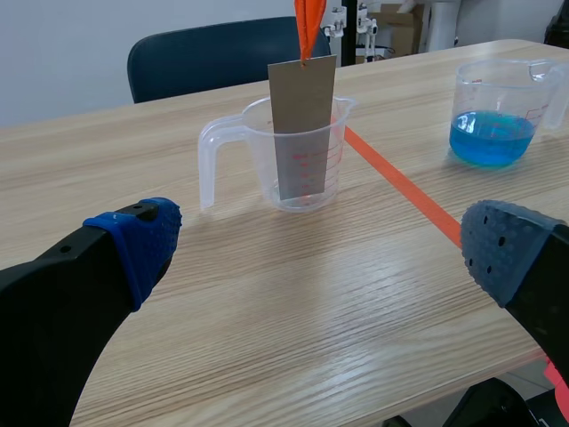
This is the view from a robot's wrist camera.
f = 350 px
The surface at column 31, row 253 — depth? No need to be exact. about 0.31 m
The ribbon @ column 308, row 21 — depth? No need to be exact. about 0.19 m
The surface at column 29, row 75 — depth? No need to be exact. about 1.08 m
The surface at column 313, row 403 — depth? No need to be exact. about 0.19 m
